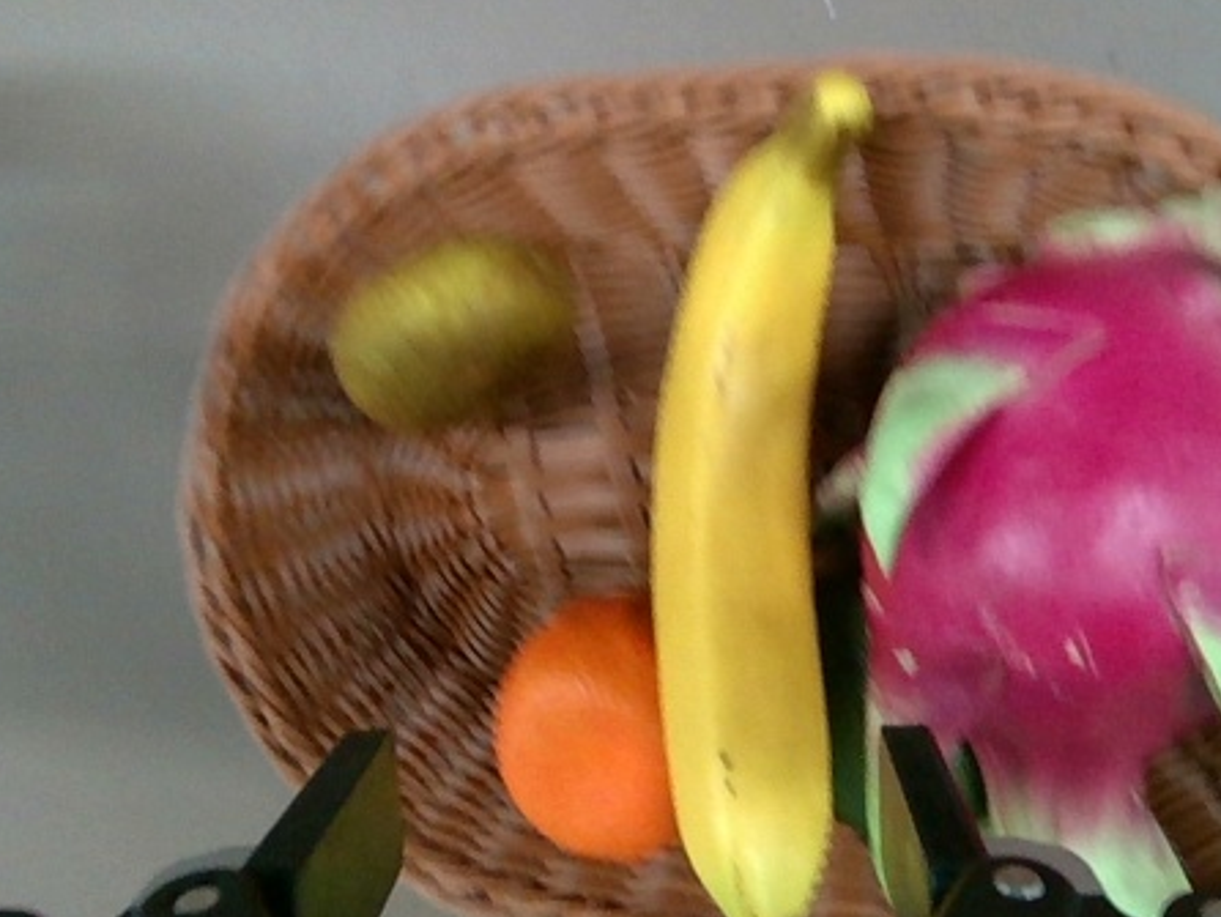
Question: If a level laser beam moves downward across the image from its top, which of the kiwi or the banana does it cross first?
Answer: the kiwi

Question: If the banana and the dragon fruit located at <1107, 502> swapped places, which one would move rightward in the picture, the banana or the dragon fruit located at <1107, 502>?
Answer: the banana

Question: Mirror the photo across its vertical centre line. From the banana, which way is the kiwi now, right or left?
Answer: right

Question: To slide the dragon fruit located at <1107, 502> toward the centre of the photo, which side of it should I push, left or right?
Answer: right

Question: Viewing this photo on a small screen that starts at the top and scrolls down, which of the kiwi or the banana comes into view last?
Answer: the banana

